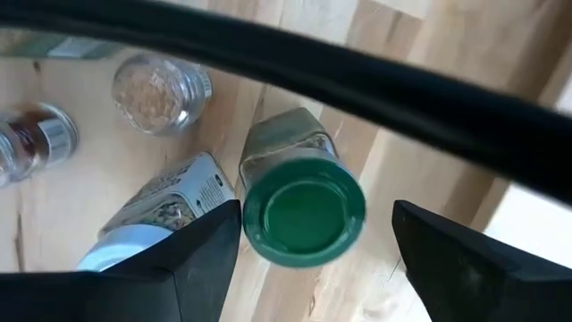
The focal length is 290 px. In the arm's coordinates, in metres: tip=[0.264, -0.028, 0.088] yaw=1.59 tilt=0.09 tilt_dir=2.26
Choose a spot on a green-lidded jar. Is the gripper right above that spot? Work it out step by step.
Green-lidded jar: pixel (304, 210)
Spot straight below the gripper: (317, 211)
Error right in the picture ≈ -0.006 m
Error up in the picture ≈ 0.002 m
Picture right, in the arm's axes = (cos(yaw), sin(yaw)) = (cos(1.59), sin(1.59)) = (-0.019, 1.000)
Picture up, in the arm's axes = (-sin(yaw), cos(yaw)) = (-1.000, -0.019)
Move = error right · picture right + error up · picture up = -0.006 · (-0.019, 1.000) + 0.002 · (-1.000, -0.019) = (-0.002, -0.006) m
New position = tip + move = (0.264, -0.028) + (-0.002, -0.006) = (0.262, -0.034) m
Length of the move = √((-0.002)² + (-0.006)²) = 0.006 m
Lined up (within 0.02 m)? 0.006 < 0.02, so yes
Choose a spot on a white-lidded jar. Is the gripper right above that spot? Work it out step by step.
White-lidded jar: pixel (153, 223)
Spot straight below the gripper: (317, 211)
Error right in the picture ≈ -0.065 m
Error up in the picture ≈ -0.009 m
Picture right, in the arm's axes = (cos(yaw), sin(yaw)) = (cos(1.59), sin(1.59)) = (-0.019, 1.000)
Picture up, in the arm's axes = (-sin(yaw), cos(yaw)) = (-1.000, -0.019)
Move = error right · picture right + error up · picture up = -0.065 · (-0.019, 1.000) + (-0.009) · (-1.000, -0.019) = (0.010, -0.065) m
New position = tip + move = (0.264, -0.028) + (0.010, -0.065) = (0.274, -0.093) m
Length of the move = √(0.010² + (-0.065)²) = 0.066 m
Lined up (within 0.02 m)? 0.066 ≥ 0.02, so no
